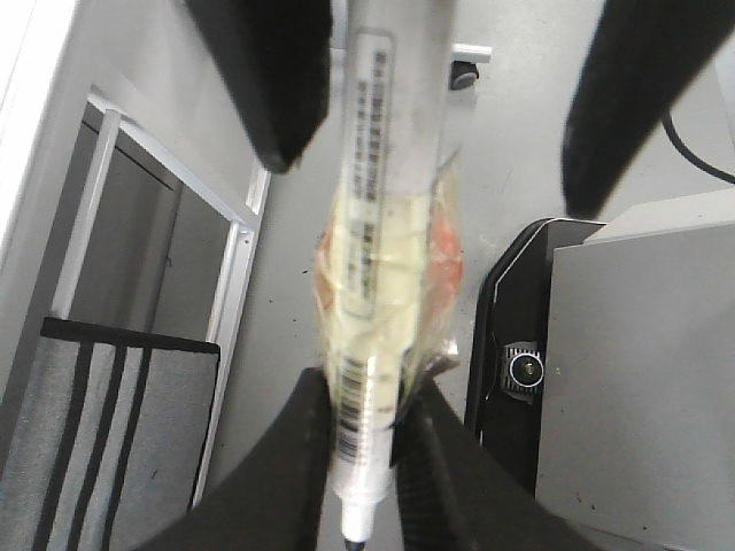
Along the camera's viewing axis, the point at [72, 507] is 14.3 inches out.
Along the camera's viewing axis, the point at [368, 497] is 4.4 inches out.
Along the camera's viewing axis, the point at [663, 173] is 41.2 inches out.
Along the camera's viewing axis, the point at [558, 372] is 30.5 inches out.
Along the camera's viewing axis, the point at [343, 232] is 3.4 inches out.
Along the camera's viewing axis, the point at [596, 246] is 28.9 inches out.
